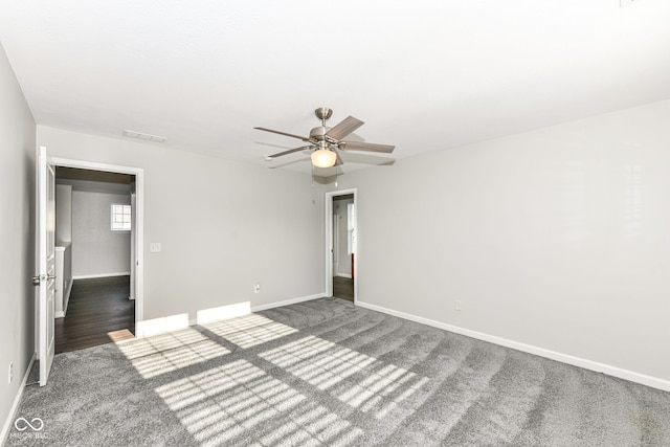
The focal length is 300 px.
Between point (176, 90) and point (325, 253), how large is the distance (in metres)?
4.12

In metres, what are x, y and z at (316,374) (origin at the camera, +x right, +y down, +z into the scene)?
(-0.17, 1.43, 2.88)

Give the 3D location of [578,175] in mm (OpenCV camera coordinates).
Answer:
(2469, -488, 3086)

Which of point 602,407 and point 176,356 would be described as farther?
point 176,356

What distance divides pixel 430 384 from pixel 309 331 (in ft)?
5.98

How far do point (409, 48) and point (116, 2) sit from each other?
158 centimetres

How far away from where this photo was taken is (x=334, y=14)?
1.58 metres

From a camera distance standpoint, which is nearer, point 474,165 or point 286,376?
point 286,376

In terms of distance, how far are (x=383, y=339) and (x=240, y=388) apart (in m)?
1.83

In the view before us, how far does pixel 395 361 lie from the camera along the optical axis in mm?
3143

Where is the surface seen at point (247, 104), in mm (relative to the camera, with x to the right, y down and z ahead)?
(-774, -1057, 2695)

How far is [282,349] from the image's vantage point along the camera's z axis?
3.47m

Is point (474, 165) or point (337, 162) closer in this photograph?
point (337, 162)

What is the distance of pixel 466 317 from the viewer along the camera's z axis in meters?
3.95

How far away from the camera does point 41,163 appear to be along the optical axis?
8.43 ft

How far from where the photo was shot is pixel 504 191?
362 cm

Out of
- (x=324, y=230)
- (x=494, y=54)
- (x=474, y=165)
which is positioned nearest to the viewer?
(x=494, y=54)

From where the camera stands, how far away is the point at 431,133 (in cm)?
348

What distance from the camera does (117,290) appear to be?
666 centimetres

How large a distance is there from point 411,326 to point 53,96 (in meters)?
4.61

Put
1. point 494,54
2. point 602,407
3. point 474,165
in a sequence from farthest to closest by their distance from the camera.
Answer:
point 474,165
point 602,407
point 494,54

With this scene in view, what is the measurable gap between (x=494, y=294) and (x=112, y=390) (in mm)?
4018

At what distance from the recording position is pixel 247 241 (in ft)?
16.2
